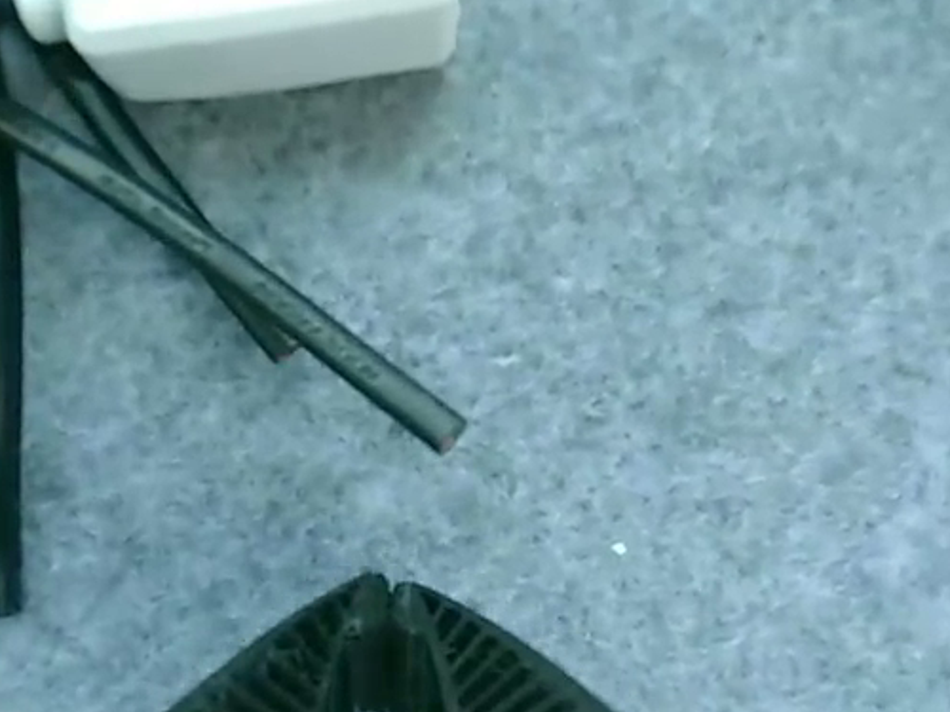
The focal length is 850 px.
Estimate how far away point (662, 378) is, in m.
0.131
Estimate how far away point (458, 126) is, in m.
0.128
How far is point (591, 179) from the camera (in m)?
0.130
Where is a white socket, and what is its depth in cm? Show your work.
Location: (255, 19)
Edge pixels: (35, 37), (456, 37)
Size in pixels = 456 - 35 = 421 px
Real size ≈ 5.7 cm
Distance = focal length × real size / size in pixels = 850 × 5.7 / 421 = 11.5 cm
